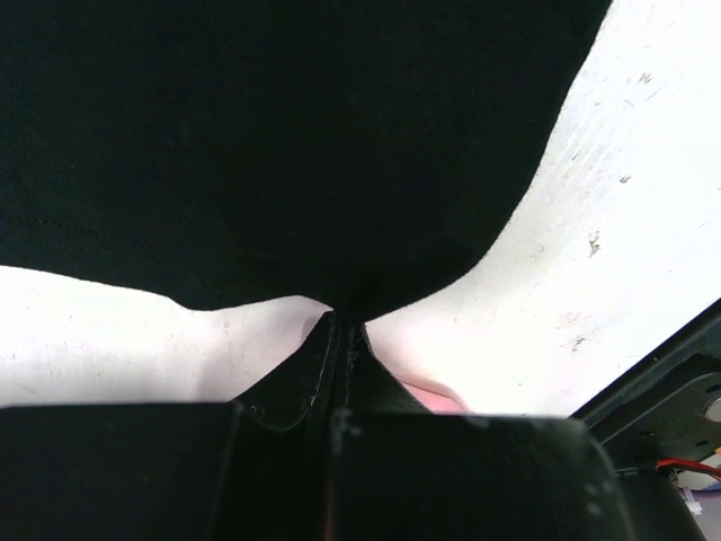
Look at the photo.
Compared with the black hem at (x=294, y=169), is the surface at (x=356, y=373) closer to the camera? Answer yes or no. Yes.
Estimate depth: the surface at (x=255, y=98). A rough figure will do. About 11 cm.
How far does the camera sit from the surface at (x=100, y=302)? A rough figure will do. About 15 cm.
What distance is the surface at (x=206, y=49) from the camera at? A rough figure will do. About 10 cm.
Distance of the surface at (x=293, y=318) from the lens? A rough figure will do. About 16 cm.
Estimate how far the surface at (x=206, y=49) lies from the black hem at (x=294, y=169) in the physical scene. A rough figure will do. About 3 cm.
